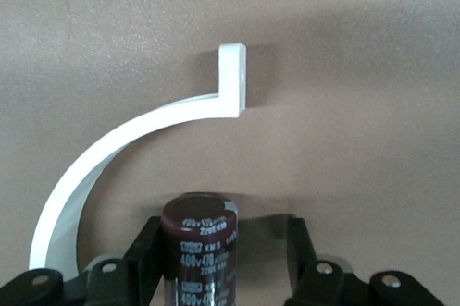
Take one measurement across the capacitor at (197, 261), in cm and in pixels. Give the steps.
Physical span ≈ 2.8 cm
Endpoints: (166, 261), (236, 261)
Span in pixels = 236 − 166 = 70 px
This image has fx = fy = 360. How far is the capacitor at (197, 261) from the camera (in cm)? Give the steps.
Distance from the camera = focal length × physical span / span in pixels = 360 × 2.8 / 70 = 14.4 cm
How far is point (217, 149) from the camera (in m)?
0.153
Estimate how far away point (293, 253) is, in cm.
13.4
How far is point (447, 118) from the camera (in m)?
0.147
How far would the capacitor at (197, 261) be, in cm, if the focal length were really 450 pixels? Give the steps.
Distance from the camera = focal length × physical span / span in pixels = 450 × 2.8 / 70 = 18.0 cm
